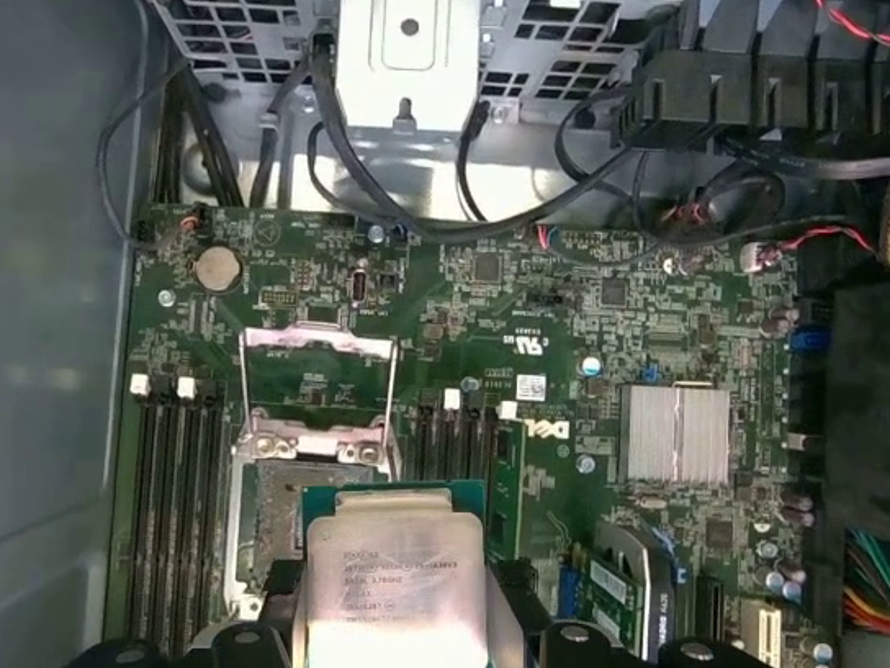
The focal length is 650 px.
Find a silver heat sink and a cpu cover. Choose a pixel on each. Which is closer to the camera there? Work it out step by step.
Silver heat sink: at (678, 433), depth ≈ 28.2 cm
Cpu cover: at (318, 338), depth ≈ 25.6 cm
Comparison: 25.6 < 28.2
Closer to the camera: cpu cover
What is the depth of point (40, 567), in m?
0.235
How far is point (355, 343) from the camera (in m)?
0.245
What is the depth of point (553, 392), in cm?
29.3
